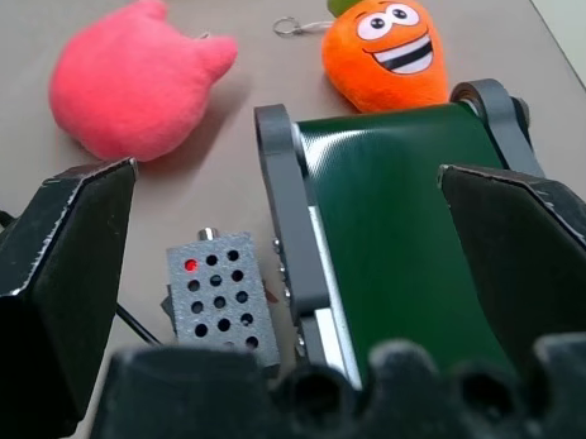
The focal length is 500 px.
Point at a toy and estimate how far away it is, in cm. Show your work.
Position in the image: (132, 80)
Edges: (93, 153), (166, 24)
Apparent size = √((166 - 93)² + (153 - 24)²) = 148 px
Actual size ≈ 8.3 cm
Distance = focal length × actual size / apparent size = 500 × 8.3 / 148 = 28.0 cm
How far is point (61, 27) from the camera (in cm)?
34.4
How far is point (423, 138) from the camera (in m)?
0.215
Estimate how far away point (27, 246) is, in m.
0.062
